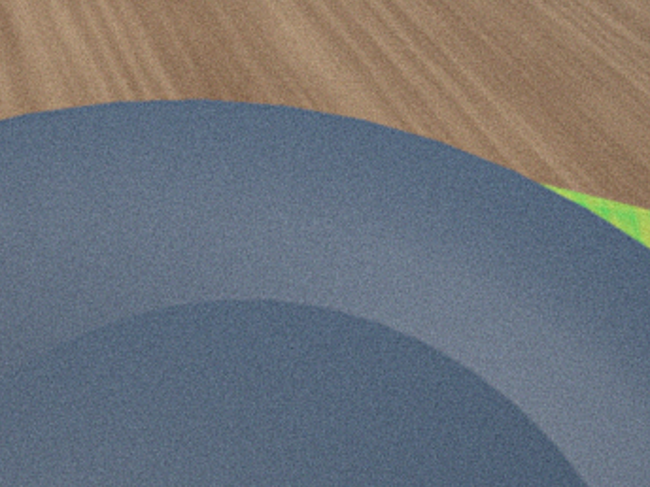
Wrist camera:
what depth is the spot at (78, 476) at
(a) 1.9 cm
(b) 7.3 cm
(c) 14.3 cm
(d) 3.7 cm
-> (c) 14.3 cm
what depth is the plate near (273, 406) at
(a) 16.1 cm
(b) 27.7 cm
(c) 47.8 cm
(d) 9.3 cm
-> (a) 16.1 cm
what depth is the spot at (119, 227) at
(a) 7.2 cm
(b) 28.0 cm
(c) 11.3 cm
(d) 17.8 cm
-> (d) 17.8 cm
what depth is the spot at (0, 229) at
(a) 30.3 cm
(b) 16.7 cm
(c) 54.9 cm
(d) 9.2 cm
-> (b) 16.7 cm
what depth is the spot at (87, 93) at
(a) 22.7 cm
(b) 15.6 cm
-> (a) 22.7 cm
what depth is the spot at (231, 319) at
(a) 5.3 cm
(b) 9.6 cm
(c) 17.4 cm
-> (c) 17.4 cm
